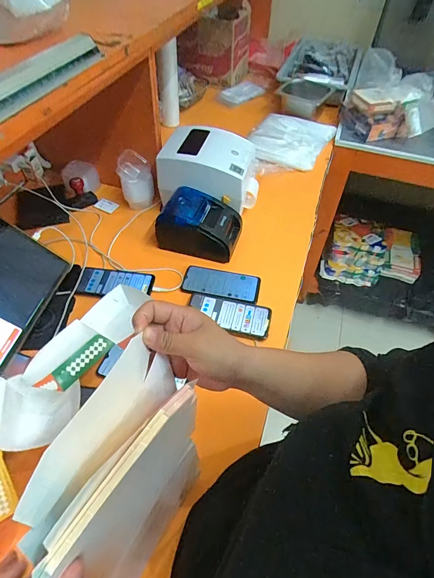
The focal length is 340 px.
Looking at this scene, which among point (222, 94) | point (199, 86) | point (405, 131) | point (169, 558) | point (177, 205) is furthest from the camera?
point (222, 94)

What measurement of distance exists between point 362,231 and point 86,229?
1.266 meters

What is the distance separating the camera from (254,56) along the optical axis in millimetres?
1427

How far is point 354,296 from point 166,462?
1.327 meters

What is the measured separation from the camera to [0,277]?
23.76 inches

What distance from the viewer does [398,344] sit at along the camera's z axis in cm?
157.6

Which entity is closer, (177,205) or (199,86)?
(177,205)

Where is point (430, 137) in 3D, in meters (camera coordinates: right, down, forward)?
(0.684, -0.485, 1.096)

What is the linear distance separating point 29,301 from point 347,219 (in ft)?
4.808

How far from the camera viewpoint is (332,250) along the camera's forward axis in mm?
1584

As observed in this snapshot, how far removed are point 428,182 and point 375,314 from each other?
0.688 meters

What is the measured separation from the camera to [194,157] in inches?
30.29

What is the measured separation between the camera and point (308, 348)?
1653 millimetres

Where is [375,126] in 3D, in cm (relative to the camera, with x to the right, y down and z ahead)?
(51.5, -52.9, 111.1)

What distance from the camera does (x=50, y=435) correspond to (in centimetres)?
54.5

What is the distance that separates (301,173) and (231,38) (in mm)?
594

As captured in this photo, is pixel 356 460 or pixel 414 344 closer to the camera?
pixel 356 460

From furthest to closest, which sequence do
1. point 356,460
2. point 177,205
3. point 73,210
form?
point 73,210 > point 177,205 > point 356,460

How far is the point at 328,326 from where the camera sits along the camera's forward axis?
1631 mm

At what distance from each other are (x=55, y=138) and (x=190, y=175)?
0.404 m

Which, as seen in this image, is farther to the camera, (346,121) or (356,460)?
(346,121)

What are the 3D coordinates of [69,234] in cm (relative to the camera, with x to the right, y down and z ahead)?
(-37.5, -13.8, 86.8)

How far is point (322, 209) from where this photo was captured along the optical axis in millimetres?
1307
